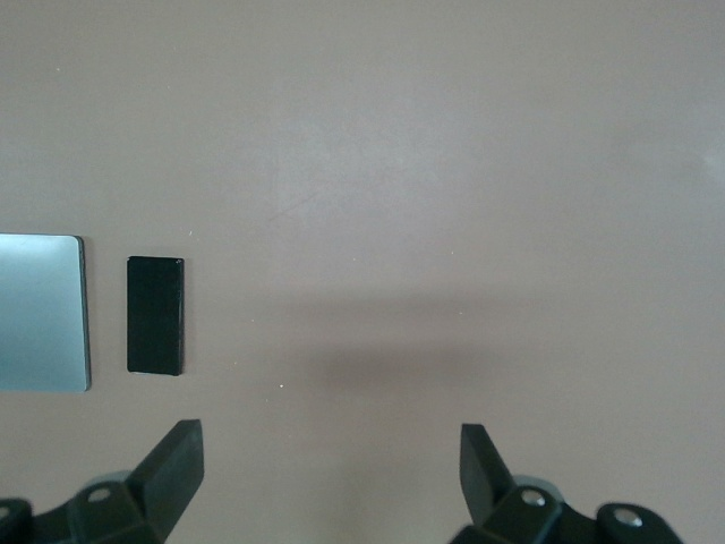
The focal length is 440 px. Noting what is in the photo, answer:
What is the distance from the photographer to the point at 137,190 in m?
0.563

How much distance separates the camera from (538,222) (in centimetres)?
56.0

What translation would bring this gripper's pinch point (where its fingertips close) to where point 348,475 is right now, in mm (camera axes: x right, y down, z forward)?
(-13, 219, 441)

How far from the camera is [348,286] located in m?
0.574

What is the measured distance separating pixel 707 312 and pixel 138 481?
0.683 m

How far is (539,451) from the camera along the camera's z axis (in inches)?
23.44

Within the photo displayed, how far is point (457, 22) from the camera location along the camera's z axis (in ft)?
1.742

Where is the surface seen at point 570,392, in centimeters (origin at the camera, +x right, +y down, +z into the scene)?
(27.5, 16.0, 58.5)

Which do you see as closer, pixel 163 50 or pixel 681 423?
pixel 163 50

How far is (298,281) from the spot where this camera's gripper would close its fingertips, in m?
0.421

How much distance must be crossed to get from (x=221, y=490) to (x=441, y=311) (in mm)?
396

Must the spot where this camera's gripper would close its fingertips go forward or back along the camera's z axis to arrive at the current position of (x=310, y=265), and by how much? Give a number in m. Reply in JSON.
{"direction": "forward", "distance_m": 0.408}

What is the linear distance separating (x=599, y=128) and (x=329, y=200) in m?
0.351

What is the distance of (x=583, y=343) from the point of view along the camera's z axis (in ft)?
1.895

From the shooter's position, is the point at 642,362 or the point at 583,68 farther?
the point at 642,362

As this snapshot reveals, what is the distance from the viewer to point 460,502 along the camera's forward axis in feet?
1.988

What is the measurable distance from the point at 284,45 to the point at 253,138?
11.9 cm

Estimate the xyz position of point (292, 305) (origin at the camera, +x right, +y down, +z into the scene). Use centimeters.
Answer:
(-9.6, 4.2, 57.9)

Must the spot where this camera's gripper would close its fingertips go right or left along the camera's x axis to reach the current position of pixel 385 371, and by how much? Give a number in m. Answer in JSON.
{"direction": "right", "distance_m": 0.038}

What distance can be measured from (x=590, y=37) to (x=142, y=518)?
64.0 cm

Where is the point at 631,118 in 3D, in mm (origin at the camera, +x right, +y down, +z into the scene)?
(332, -194, 542)

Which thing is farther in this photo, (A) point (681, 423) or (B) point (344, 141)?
(A) point (681, 423)

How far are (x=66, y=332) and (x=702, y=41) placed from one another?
88.9cm

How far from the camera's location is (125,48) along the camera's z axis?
541 mm

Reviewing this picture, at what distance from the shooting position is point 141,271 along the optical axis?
564 mm
